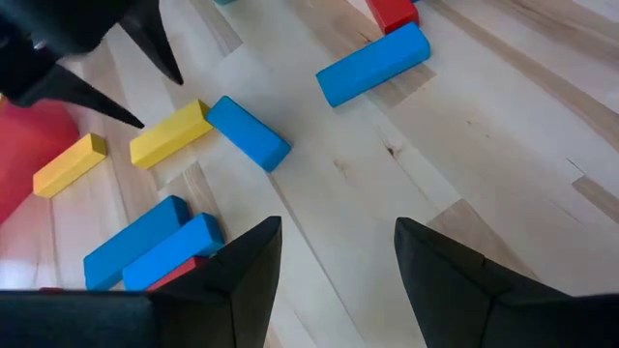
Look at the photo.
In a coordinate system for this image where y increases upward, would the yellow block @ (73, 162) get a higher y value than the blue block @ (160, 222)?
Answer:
yes
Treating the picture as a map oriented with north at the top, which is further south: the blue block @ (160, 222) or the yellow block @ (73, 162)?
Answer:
the blue block
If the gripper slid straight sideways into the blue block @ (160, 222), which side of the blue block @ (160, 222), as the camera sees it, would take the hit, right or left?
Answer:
right
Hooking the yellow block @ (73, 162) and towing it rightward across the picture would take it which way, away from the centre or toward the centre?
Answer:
toward the centre
